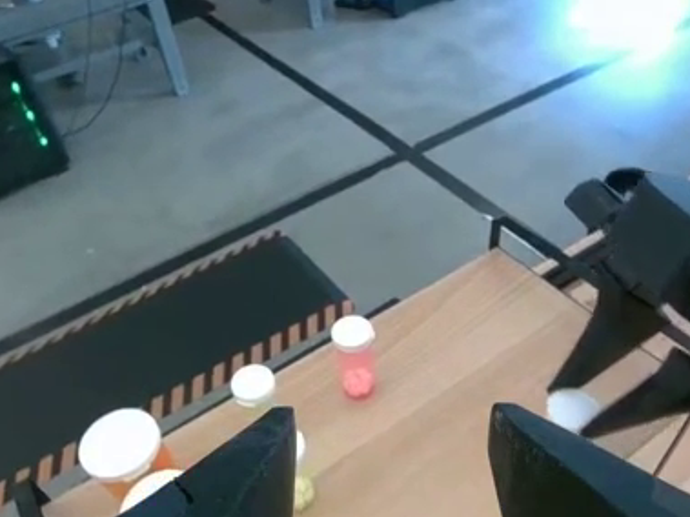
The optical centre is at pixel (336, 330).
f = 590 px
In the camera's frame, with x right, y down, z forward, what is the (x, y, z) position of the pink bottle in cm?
(1.1, 0.3, 37.9)

